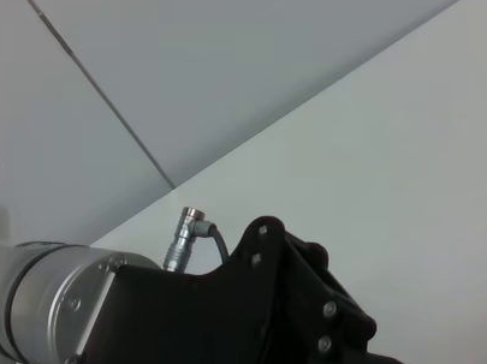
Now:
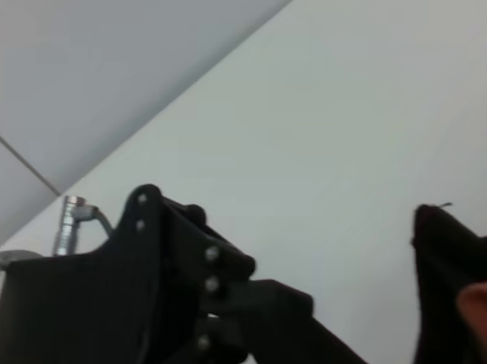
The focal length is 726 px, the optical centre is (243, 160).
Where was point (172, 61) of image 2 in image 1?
[301, 67]
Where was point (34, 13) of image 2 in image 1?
[172, 6]
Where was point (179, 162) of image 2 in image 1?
[296, 170]
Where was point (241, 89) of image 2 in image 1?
[369, 103]
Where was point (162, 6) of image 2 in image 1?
[299, 10]
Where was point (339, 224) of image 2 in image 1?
[462, 257]
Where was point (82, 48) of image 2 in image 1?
[214, 45]
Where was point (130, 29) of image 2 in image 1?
[263, 30]
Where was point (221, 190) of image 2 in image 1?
[337, 204]
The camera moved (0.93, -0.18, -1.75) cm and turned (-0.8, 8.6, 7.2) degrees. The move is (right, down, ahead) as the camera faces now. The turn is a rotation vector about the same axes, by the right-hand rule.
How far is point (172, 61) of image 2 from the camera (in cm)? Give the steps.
Same point in image 1: (301, 67)
Lens distortion: small
Corrected for the turn = (301, 67) rotated by (0.8, -8.6, -7.2) degrees = (179, 57)
Parallax in x = 179 - 172 = 7 px, too small to triangulate
Estimated depth ≈ 75.7 cm
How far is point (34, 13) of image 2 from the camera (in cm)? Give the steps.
Same point in image 1: (172, 6)
Lens distortion: small
Corrected for the turn = (172, 6) rotated by (0.8, -8.6, -7.2) degrees = (39, 8)
Parallax in x = 39 - 34 = 5 px, too small to triangulate
Estimated depth ≈ 67.2 cm
